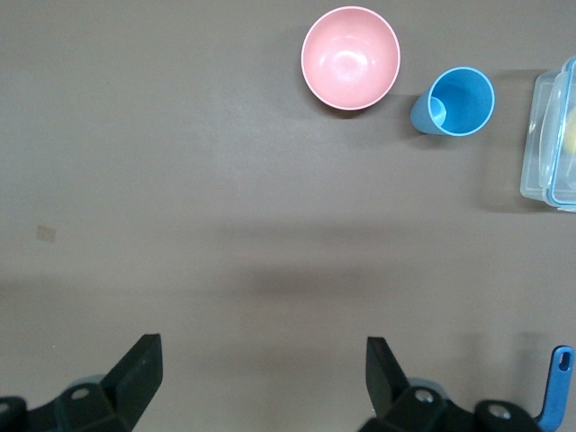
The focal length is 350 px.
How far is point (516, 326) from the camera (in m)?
0.579
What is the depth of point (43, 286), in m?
0.570
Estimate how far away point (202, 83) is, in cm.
52.9
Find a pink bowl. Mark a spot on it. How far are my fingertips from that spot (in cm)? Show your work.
Where the fingertips would meet: pixel (267, 344), depth ≈ 16.4 cm
Pink bowl: pixel (351, 49), depth ≈ 50.6 cm
Ahead = object depth − fingertip depth = 50.6 − 16.4 = 34.2 cm
Right of the fingertips ≈ 10.0 cm
Down from the fingertips ≈ -30.5 cm
Total distance = √(ahead² + right² + down²) = √(34.2² + 10.0² + (-30.5)²) = 46.9 cm
